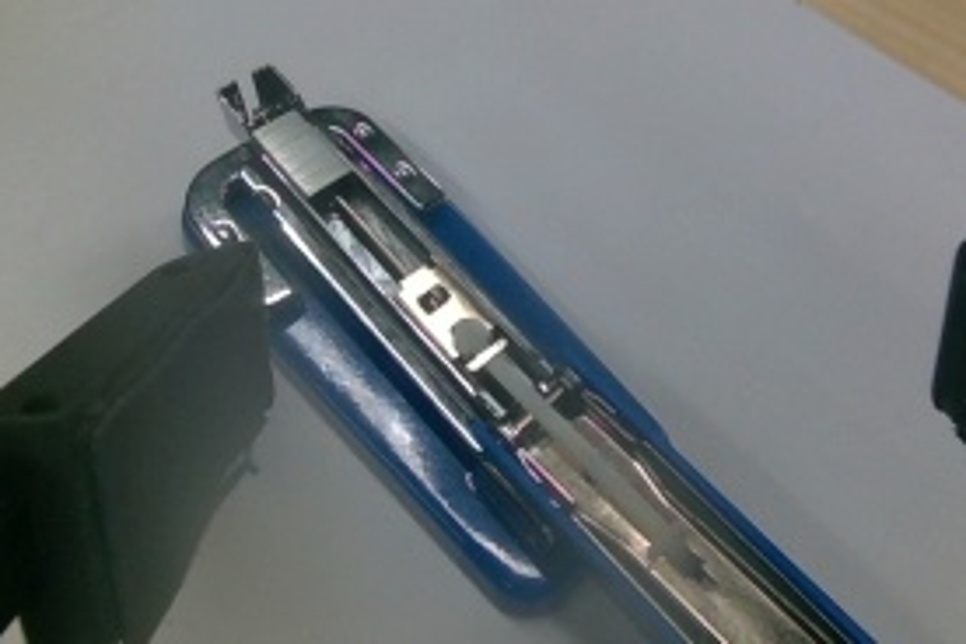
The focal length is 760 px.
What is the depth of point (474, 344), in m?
0.15
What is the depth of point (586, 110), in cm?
23.0
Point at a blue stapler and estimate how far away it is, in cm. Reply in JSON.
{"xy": [505, 435], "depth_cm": 14.0}
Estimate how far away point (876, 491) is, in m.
0.17
